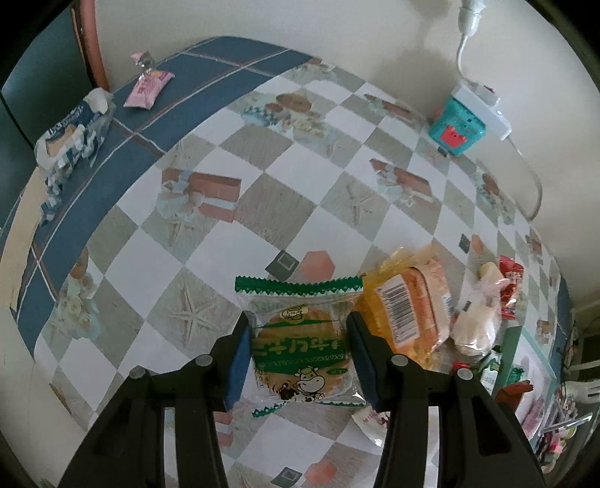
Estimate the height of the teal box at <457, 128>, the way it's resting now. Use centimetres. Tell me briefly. It stands 8.0 cm high.
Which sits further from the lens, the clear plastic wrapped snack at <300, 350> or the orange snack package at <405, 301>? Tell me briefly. The orange snack package sits farther back.
